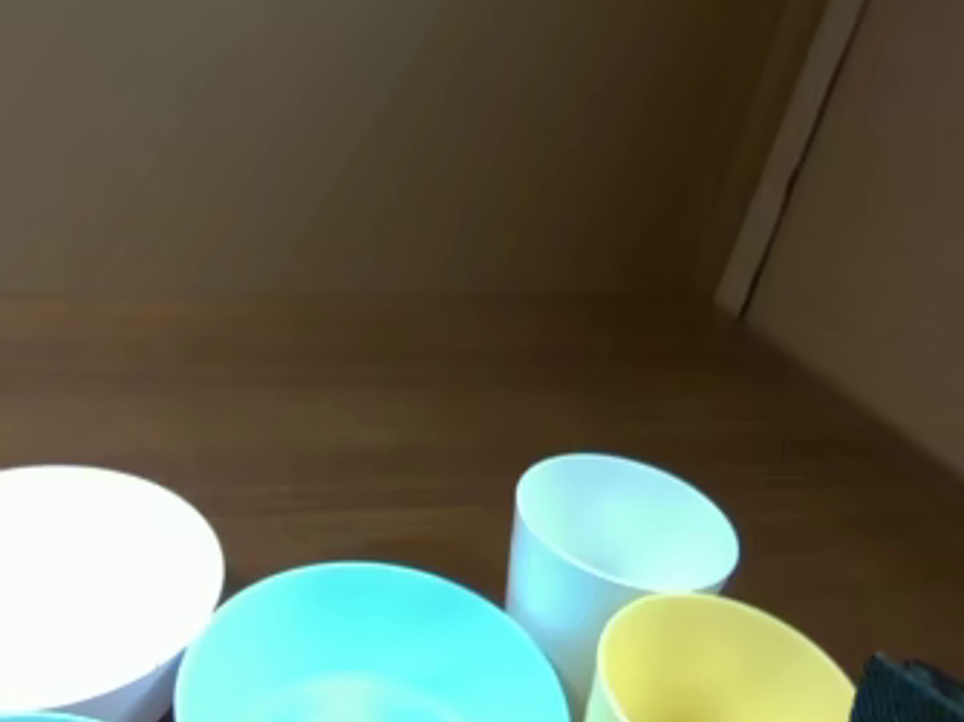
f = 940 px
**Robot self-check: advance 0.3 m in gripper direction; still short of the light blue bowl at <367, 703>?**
No.

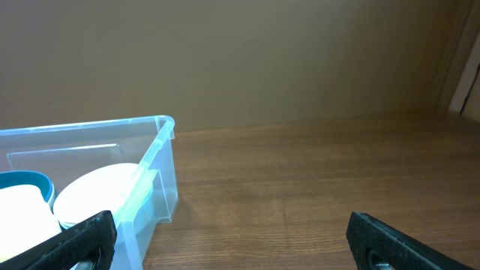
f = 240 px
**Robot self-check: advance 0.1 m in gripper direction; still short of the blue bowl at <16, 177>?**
Yes.

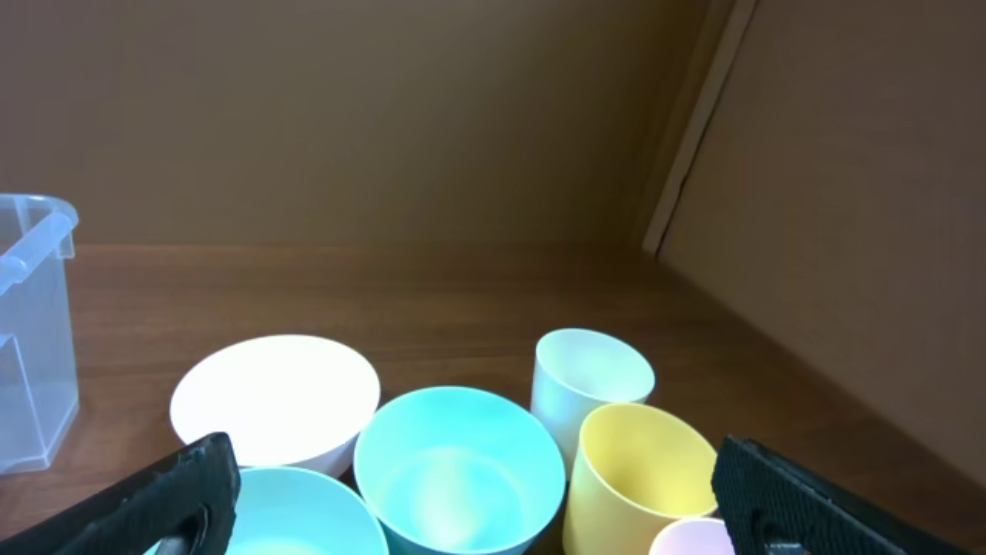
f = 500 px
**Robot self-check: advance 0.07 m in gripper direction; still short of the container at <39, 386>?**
Yes.

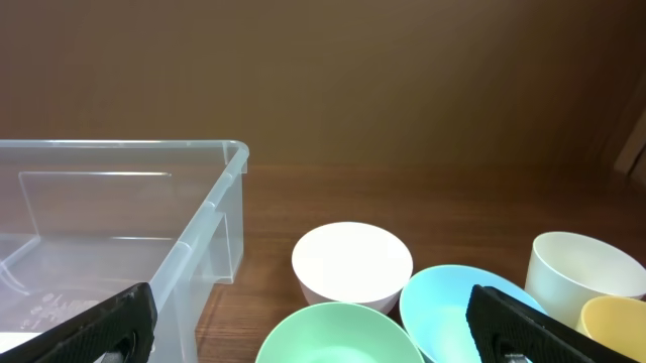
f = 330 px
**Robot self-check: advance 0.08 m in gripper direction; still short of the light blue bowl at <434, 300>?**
Yes.

